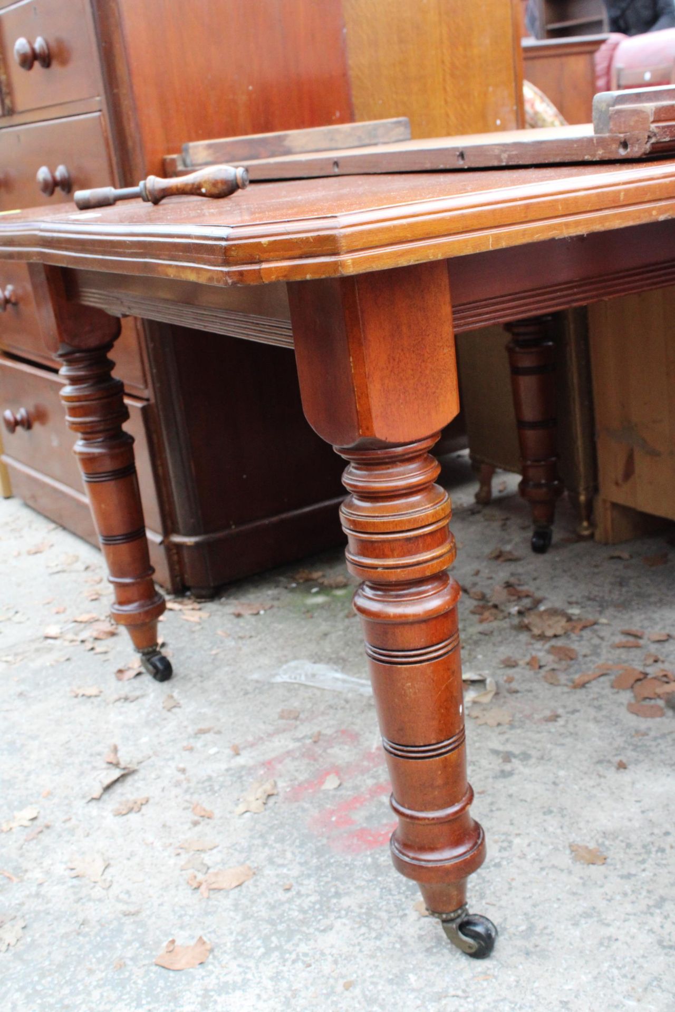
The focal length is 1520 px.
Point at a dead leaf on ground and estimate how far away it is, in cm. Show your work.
Position in the image: (222, 879)
Opposite edges: (188, 885), (254, 872)
Apparent size = √((254 − 188)² + (885 − 872)²) = 67 px
Real size ≈ 8.1 cm
Distance = focal length × real size / apparent size = 1520 × 8.1 / 67 = 183.8 cm
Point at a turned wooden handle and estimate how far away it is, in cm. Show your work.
Position in the image: (196, 183)
Opposite edges: (141, 191), (247, 177)
Apparent size = √((247 − 141)² + (191 − 177)²) = 107 px
Real size ≈ 11.6 cm
Distance = focal length × real size / apparent size = 1520 × 11.6 / 107 = 164.8 cm
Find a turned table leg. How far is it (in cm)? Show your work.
Position in the image: (399, 550)
Opposite edges: (364, 276), (455, 944)
Apparent size = √((455 − 364)² + (944 − 276)²) = 674 px
Real size ≈ 67.5 cm
Distance = focal length × real size / apparent size = 1520 × 67.5 / 674 = 152.2 cm
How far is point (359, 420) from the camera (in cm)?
145.9
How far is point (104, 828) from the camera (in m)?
1.975
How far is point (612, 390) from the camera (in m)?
2.560
